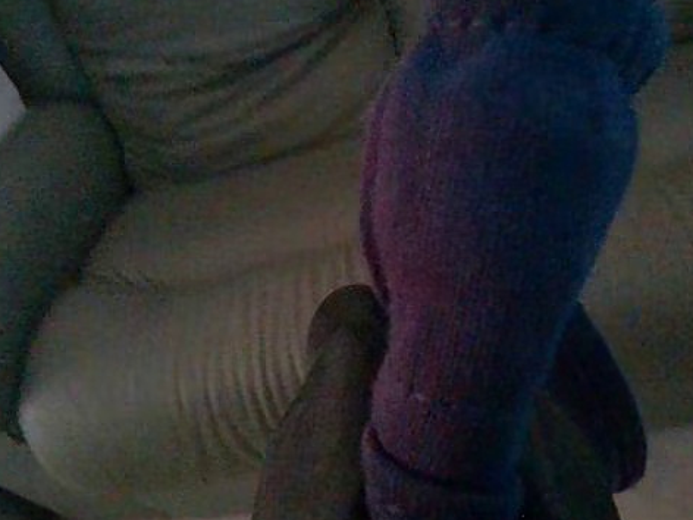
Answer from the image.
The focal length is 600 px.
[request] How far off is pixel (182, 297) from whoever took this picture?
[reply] Approx. 0.727 m.
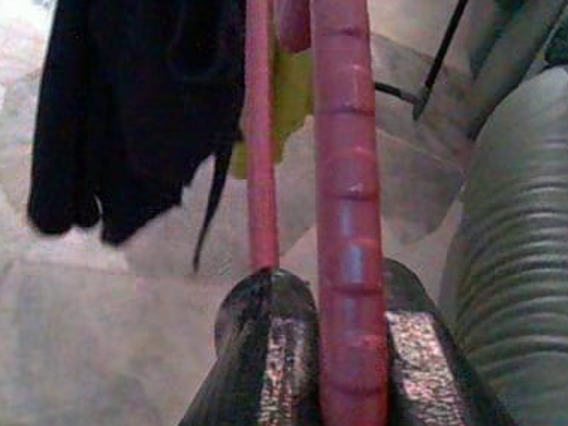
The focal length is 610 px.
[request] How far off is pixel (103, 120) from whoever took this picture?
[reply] Approx. 0.390 m.
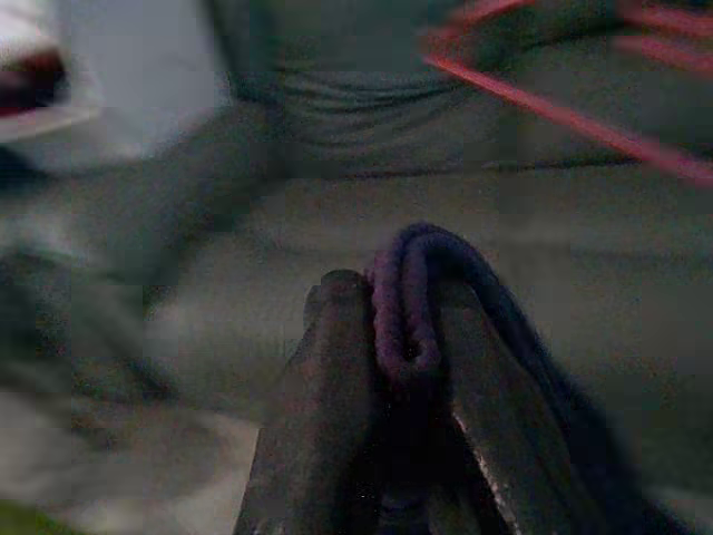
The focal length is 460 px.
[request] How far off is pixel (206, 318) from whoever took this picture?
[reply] Approx. 0.694 m.
